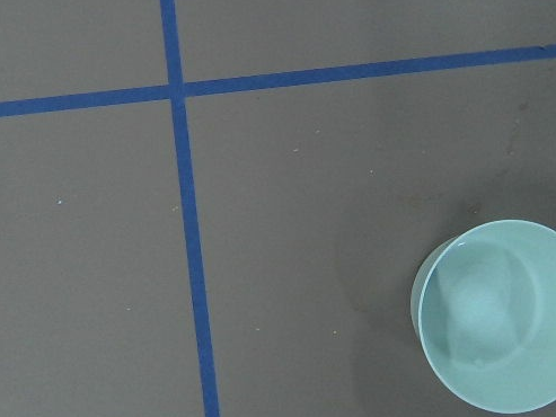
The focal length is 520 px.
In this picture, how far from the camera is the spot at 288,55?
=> 36.9 cm
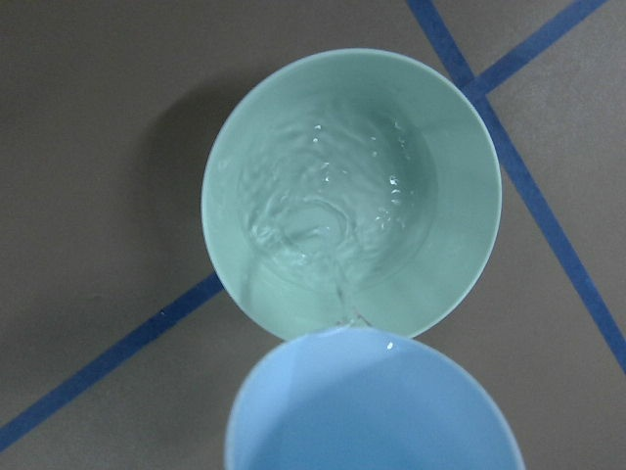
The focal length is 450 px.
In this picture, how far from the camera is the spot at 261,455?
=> 15.6 cm
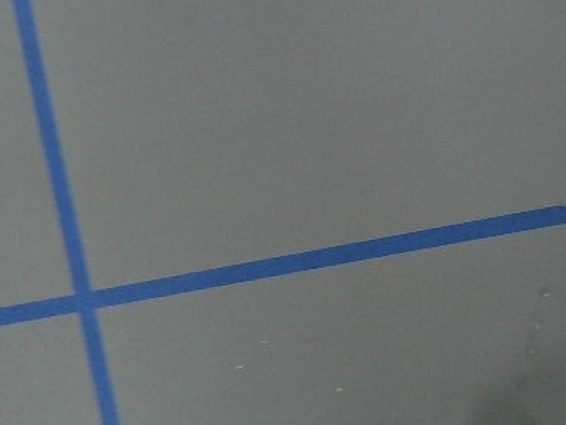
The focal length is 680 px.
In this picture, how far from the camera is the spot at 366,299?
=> 37.3 cm
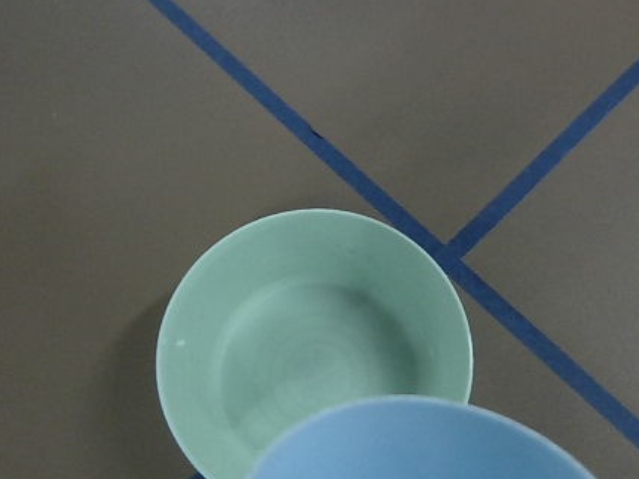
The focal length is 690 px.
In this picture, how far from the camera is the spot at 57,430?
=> 29.5 cm
